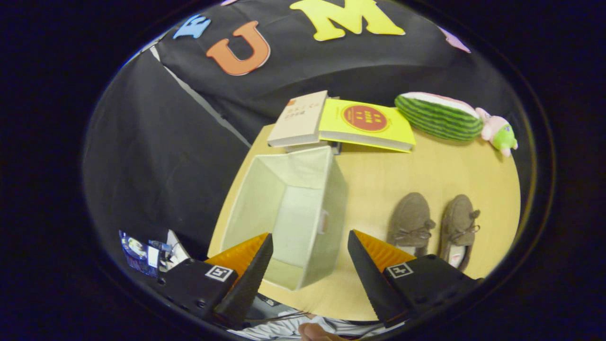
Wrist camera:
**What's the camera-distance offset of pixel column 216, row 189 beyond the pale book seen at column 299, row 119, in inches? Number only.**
16.6

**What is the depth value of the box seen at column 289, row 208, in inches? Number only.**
17.1

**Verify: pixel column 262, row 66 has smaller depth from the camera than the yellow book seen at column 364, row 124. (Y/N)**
N

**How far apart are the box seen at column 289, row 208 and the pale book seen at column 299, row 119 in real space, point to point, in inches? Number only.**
12.4

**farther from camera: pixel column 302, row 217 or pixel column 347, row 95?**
pixel column 347, row 95

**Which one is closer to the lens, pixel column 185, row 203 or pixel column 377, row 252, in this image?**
pixel column 377, row 252

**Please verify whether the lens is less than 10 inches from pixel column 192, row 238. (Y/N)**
N

